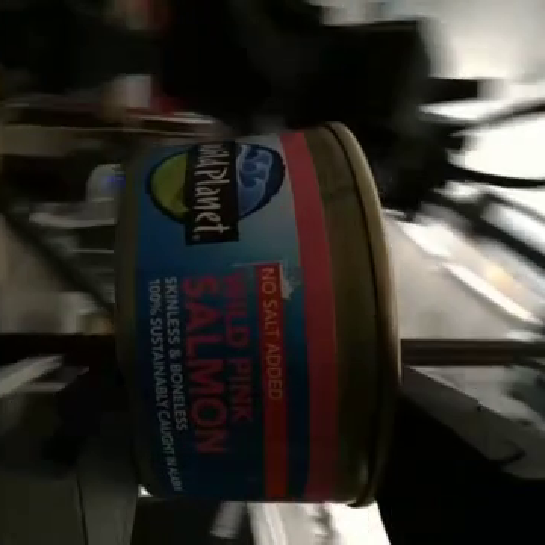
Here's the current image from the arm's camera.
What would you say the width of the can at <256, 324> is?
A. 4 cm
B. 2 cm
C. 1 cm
A
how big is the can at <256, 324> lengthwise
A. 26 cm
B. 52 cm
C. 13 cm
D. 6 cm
D
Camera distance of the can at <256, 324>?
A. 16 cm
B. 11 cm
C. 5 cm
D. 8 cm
D
